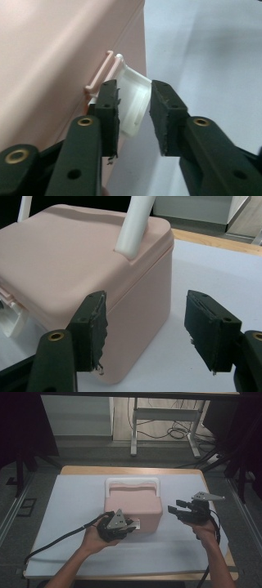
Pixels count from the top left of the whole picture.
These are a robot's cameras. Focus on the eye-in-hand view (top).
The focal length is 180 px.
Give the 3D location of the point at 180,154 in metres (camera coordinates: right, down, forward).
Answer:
(0.022, 0.025, 0.081)

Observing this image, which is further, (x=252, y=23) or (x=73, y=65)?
(x=252, y=23)

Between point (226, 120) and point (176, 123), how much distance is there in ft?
0.544

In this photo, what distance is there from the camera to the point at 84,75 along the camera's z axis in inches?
3.68

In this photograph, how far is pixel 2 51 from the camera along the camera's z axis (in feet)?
0.278

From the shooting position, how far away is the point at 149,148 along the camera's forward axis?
8.11 inches

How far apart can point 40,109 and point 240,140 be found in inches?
8.17

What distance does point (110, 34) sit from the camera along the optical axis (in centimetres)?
10.7

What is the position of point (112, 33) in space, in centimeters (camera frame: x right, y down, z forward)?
(-1.1, -4.0, 10.9)

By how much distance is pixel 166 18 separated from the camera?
1.138ft

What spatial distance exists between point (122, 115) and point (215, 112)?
15.6 cm

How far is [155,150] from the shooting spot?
203mm

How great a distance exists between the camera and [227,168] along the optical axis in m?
0.052

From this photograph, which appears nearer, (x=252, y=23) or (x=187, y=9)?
(x=252, y=23)

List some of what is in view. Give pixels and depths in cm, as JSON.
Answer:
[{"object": "pink box", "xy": [23, 82], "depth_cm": 7.6}, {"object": "white latch", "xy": [133, 102], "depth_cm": 12.1}]

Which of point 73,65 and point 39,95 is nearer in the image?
point 39,95

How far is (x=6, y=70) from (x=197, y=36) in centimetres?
30.0

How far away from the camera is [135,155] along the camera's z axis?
203mm
